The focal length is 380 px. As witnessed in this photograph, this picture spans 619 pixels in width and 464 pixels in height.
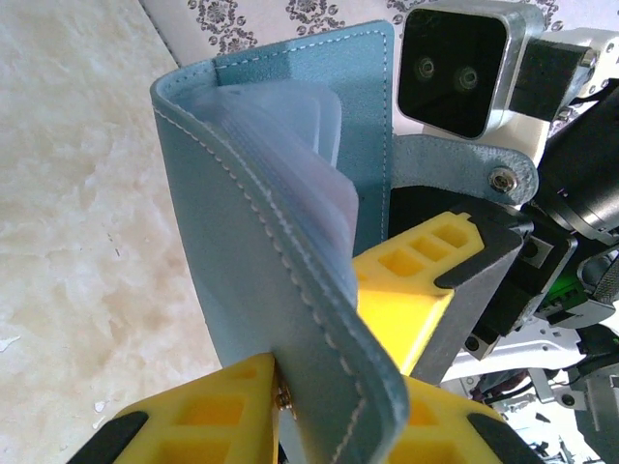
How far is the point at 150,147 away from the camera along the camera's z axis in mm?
418

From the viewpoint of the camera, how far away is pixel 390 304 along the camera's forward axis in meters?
0.100

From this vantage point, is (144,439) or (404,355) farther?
(404,355)

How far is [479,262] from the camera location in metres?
0.110

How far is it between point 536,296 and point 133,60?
493 mm

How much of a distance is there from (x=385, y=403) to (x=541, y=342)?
1.503ft

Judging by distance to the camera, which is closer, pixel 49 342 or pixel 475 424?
pixel 475 424

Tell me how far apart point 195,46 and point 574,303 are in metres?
0.624

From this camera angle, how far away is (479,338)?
156 millimetres

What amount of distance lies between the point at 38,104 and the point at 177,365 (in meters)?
0.243

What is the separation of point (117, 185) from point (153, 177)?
5.6 cm

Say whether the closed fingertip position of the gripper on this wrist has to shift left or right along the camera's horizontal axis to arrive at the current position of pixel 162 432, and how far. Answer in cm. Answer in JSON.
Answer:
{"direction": "left", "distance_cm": 2.3}

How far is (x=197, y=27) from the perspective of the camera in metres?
0.606

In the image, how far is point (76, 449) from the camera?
22.7 cm

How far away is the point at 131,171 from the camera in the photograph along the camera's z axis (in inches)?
14.71

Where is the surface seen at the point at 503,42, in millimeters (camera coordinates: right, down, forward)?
(66, -63, 123)

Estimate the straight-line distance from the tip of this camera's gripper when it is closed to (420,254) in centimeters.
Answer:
4.7

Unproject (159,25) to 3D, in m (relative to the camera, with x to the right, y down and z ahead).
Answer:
(-0.234, -0.341, 0.612)

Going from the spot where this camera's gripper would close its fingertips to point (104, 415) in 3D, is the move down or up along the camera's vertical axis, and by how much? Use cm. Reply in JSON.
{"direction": "down", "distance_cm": 8.6}

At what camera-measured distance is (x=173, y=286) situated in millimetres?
361

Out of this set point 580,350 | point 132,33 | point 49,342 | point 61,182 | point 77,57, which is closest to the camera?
point 49,342

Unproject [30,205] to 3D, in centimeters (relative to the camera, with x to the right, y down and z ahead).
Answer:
(-19.1, -2.1, 26.4)

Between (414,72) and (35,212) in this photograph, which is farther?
(35,212)

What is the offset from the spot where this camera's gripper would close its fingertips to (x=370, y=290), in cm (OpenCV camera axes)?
(1.7, -2.0, 0.6)

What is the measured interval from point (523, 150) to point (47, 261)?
11.33 inches

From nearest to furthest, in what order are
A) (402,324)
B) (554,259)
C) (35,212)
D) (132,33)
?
(402,324) < (554,259) < (35,212) < (132,33)

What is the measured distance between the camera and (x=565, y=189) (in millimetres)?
177
